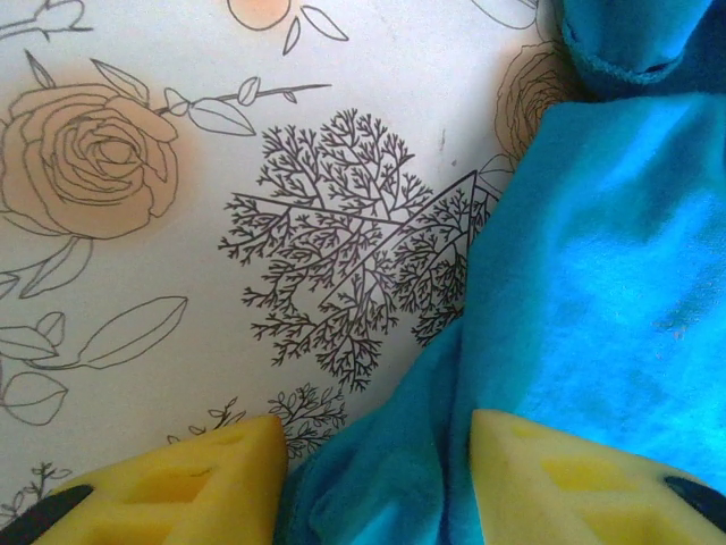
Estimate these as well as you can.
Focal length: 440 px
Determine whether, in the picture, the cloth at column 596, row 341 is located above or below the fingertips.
Above
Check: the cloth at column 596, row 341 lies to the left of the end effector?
No
